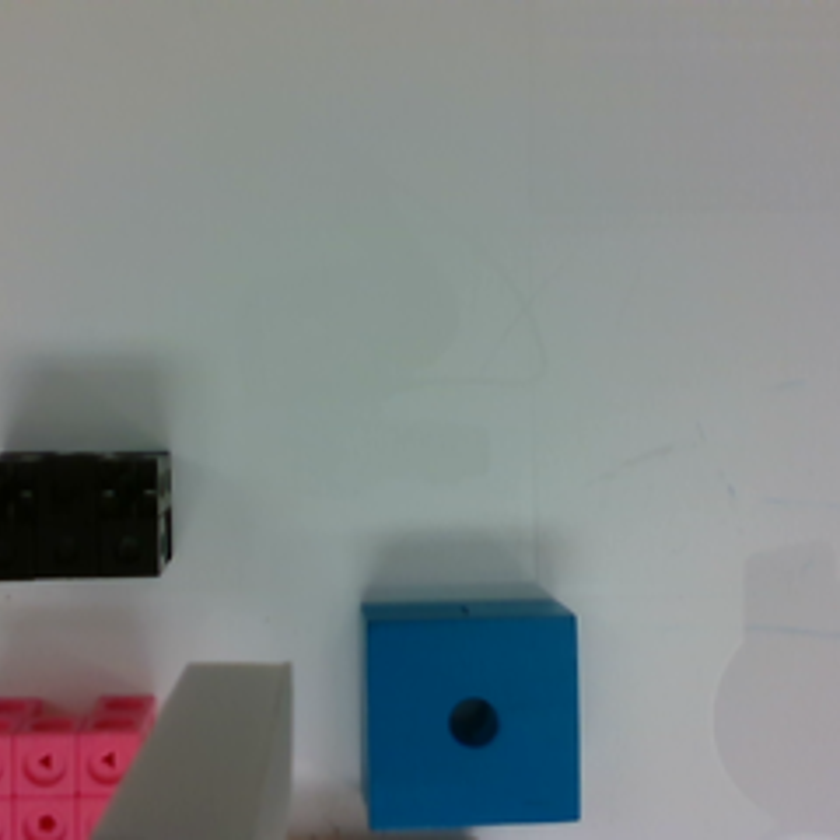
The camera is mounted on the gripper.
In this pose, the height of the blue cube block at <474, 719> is 2.9cm.
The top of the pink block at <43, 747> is 3.8cm above the table.
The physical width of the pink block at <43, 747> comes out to 1.8cm.
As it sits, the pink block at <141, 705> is 1.7cm tall.
